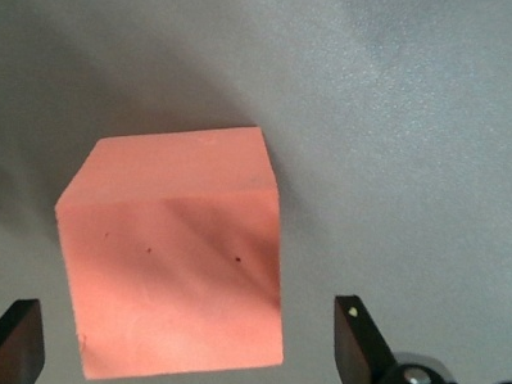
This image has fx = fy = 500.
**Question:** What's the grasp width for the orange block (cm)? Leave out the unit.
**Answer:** 6.2

